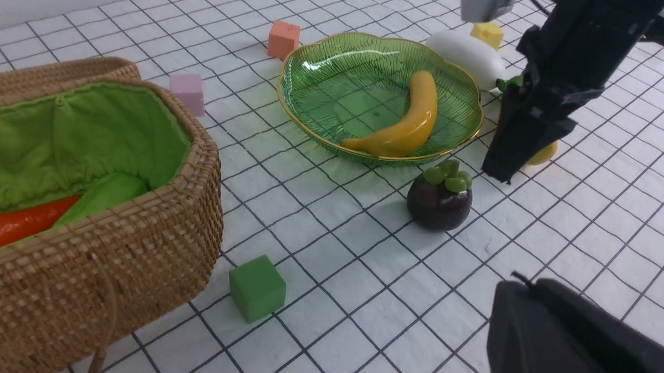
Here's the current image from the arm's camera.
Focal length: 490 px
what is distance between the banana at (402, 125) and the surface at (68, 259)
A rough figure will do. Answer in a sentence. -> In the real scene, the banana at (402, 125) and the surface at (68, 259) are separated by 37 centimeters, point to point.
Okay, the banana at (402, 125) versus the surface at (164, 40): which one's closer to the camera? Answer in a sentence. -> In this photo, of the banana at (402, 125) and the surface at (164, 40), the one closer to the camera is the banana at (402, 125).
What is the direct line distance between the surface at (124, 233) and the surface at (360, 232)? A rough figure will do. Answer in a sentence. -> The distance of the surface at (124, 233) from the surface at (360, 232) is about 24 centimeters.
